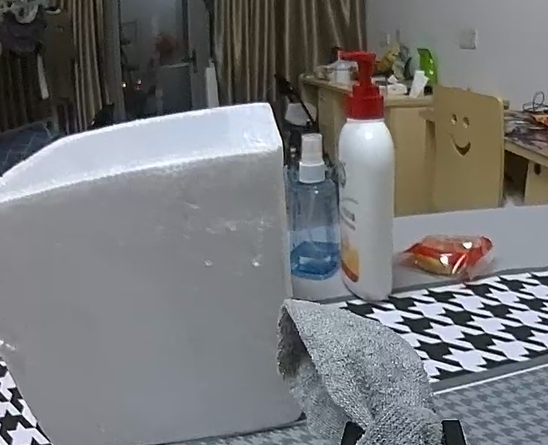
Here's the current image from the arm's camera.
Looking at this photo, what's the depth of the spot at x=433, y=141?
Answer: 57.5 inches
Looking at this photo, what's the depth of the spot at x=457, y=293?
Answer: 14.4 inches
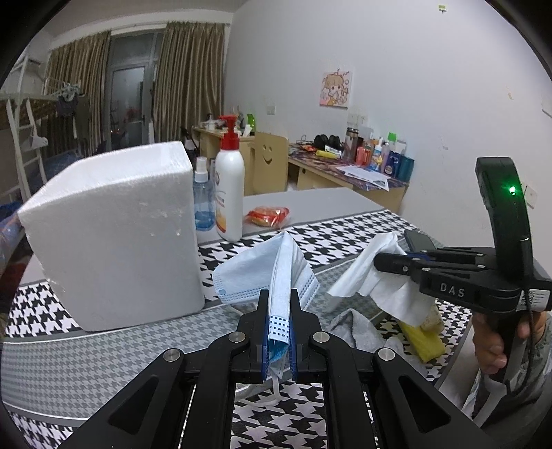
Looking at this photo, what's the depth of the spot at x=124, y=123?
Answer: 95.6 inches
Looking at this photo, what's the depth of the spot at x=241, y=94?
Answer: 96.9 inches
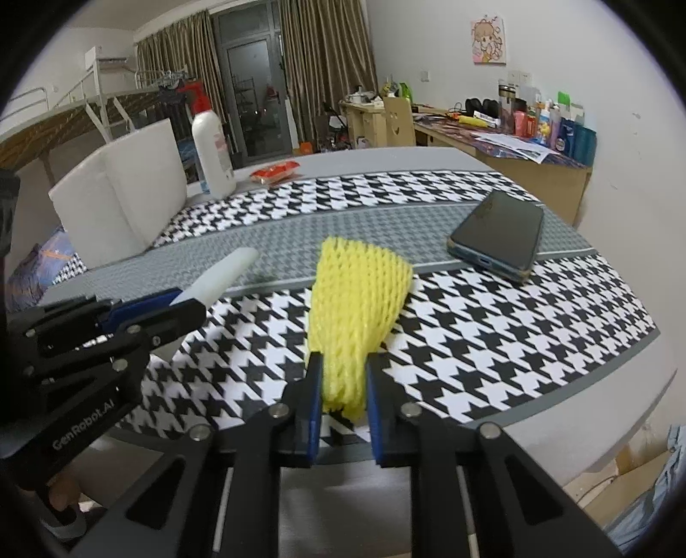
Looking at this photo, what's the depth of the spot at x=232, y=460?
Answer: 2.5 inches
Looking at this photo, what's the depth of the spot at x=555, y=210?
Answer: 26.1 inches
